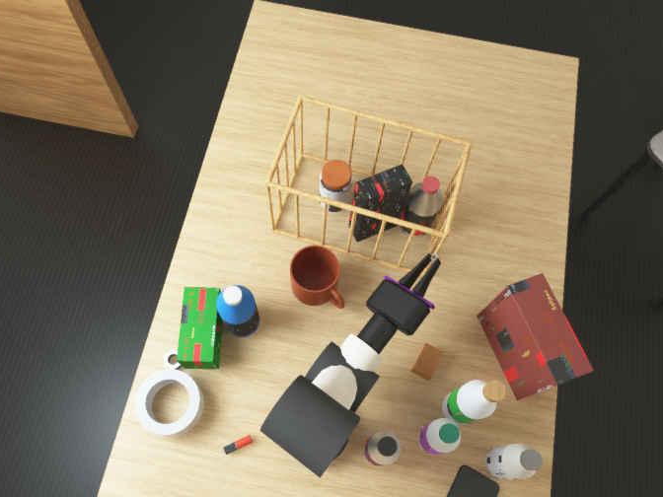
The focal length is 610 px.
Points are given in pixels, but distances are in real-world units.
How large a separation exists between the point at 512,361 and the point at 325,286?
14.46 inches

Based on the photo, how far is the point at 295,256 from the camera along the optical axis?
3.623 feet

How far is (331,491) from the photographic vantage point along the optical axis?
1.044 m

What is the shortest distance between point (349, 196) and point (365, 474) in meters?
0.522

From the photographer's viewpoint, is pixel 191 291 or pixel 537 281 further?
pixel 191 291

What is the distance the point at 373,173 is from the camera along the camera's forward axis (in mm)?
1249

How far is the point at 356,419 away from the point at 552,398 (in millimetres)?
516

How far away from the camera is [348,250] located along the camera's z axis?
1.183 m

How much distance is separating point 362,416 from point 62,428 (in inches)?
44.73

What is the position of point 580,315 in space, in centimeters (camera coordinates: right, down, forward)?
(81.0, 21.7, 198.9)

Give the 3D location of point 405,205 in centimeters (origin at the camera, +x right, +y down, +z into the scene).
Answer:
(14.0, -8.1, 114.5)

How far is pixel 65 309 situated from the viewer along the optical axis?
192.8 centimetres

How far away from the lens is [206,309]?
1.073 meters

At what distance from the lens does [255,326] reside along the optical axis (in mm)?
1115

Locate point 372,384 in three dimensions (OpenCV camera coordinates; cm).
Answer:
(6.4, 21.2, 94.9)

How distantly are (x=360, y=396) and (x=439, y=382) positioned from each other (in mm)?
239

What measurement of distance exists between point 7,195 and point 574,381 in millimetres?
1970

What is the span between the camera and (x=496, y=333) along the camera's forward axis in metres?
1.099

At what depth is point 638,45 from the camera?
7.857 ft
